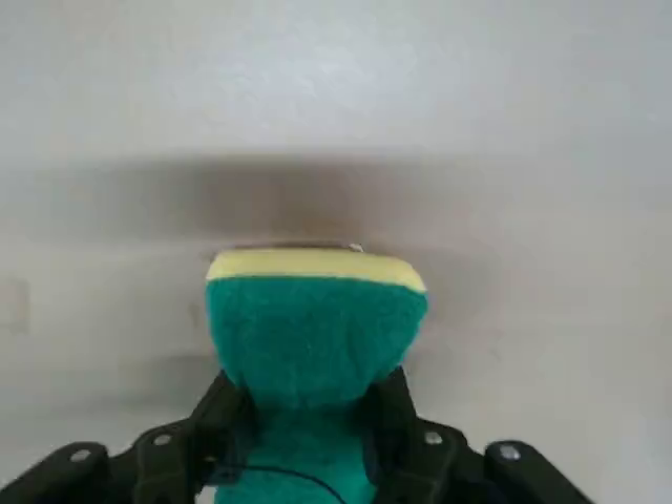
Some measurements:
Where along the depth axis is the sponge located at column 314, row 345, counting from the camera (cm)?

12.0 cm

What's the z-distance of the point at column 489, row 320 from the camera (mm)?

173 mm

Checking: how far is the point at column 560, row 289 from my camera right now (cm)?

17.2 cm

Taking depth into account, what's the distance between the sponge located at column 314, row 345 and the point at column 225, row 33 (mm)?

107 mm

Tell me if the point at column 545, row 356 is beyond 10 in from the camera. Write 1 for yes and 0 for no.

0

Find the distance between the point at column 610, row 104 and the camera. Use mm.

151 mm

